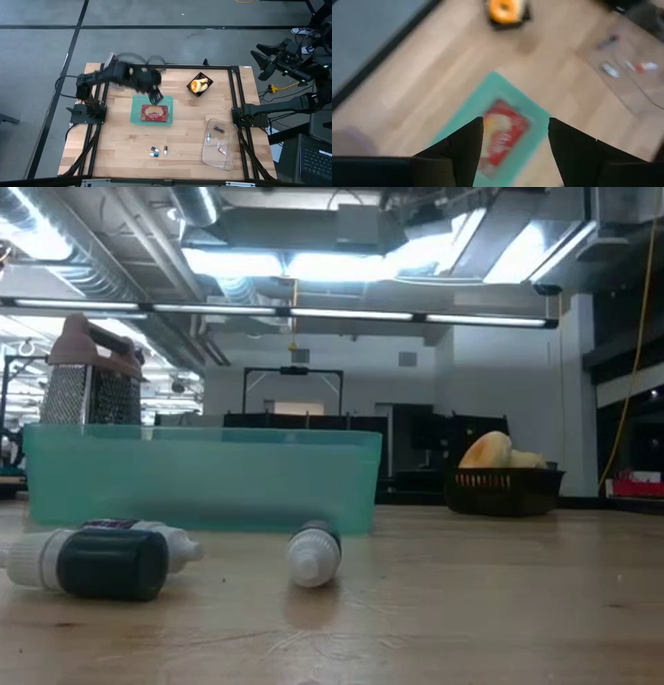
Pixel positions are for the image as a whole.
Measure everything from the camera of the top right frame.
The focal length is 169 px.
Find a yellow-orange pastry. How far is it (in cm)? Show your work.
Location: (506, 9)
Edge pixels: (489, 12), (523, 12)
Span in pixels = 523 − 489 = 34 px
Real span ≈ 8.8 cm
Distance from the camera = focal length × real span / span in pixels = 169 × 8.8 / 34 = 43.7 cm
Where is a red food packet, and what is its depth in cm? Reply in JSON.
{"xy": [503, 132], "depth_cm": 41.1}
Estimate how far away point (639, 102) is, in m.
0.467
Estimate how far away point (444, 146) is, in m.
0.066
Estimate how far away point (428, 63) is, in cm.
44.3
